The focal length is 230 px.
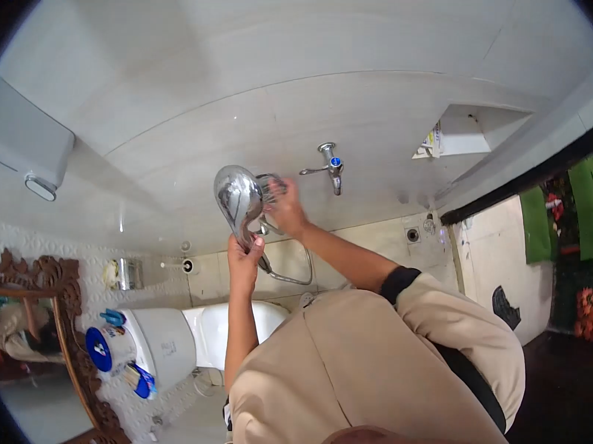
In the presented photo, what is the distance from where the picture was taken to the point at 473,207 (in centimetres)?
100.7

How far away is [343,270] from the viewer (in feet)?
1.355

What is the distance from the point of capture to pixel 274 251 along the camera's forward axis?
145.1 centimetres

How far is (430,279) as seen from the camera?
274 millimetres

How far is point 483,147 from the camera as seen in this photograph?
48.0 cm

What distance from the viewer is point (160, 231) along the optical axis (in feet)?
3.925

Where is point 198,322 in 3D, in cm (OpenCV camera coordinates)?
(-51.0, 51.2, 100.8)

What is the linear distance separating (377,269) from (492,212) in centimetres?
155.5

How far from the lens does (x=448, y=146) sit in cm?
51.3

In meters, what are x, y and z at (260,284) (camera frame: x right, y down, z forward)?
(-0.229, 0.395, 1.386)

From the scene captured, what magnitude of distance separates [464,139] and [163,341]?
4.401 feet

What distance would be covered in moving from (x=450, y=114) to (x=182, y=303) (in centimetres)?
174.3

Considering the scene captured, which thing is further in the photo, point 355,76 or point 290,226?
point 290,226

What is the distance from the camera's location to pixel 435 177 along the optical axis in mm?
1308

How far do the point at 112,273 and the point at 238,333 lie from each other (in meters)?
0.810

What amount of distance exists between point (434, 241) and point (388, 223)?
365 millimetres

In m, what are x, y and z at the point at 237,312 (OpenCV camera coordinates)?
(-0.104, 0.158, 0.368)

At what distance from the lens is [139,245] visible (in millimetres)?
1017

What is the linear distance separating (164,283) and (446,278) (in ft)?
5.933
